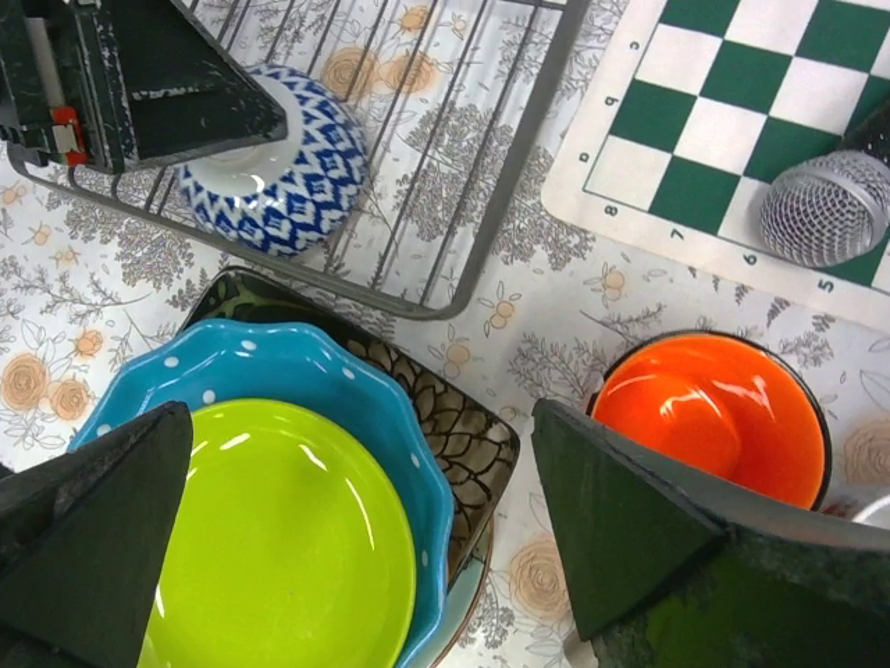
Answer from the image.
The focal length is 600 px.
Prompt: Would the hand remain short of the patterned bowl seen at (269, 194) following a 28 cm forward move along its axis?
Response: nope

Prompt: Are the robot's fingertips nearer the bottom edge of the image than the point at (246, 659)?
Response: nope

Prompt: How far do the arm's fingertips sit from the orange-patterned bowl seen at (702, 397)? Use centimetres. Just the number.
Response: 23.2

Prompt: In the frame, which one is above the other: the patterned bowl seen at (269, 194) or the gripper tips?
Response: the patterned bowl seen at (269, 194)

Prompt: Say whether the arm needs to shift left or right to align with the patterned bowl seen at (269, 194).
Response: left

